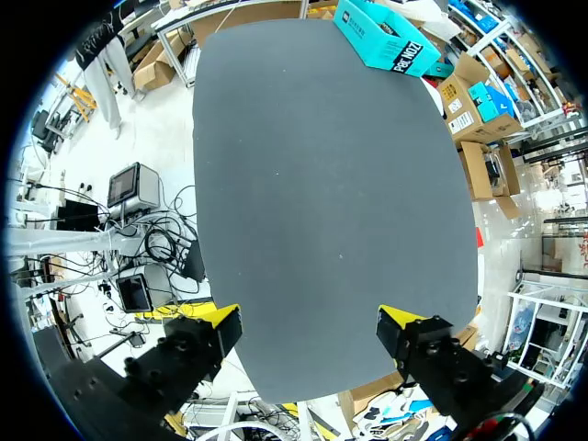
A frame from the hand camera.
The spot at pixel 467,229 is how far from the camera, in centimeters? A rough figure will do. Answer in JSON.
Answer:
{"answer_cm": 40}
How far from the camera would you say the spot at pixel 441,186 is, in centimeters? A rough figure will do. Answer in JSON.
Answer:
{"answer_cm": 39}
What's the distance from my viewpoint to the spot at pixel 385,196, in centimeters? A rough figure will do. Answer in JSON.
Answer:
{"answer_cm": 37}
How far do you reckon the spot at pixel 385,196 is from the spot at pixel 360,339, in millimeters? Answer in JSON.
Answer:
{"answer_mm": 307}
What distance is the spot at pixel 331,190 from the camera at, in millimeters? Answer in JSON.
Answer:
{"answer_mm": 357}
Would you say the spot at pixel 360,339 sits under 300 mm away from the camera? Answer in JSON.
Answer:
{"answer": false}
